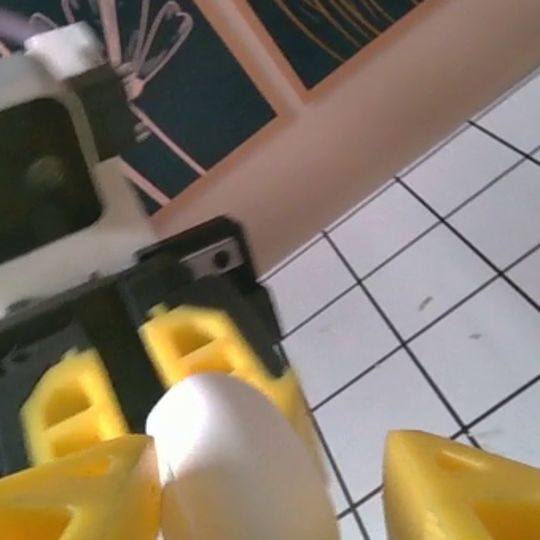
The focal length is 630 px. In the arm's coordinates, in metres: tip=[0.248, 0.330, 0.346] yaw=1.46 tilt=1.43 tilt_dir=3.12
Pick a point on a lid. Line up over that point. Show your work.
Lid: at (236, 483)
Going straight down, the gripper lands at: (273, 466)
Offset right in the image ≈ -0.004 m
Offset up in the image ≈ -0.003 m
Image right, in the arm's axes = (cos(yaw), sin(yaw)) = (cos(1.46), sin(1.46)) = (0.111, 0.994)
Image up, in the arm's axes = (-sin(yaw), cos(yaw)) = (-0.994, 0.111)
Move = offset right × image right + offset up × image up = -0.004 × (0.111, 0.994) + (-0.003) × (-0.994, 0.111) = (0.003, -0.004) m
Target = tip + move = (0.248, 0.330) + (0.003, -0.004) = (0.251, 0.326) m
Length of the move = √(0.003² + (-0.004)²) = 0.005 m
Already lined up (within 0.02 m)? 0.005 < 0.02, so yes
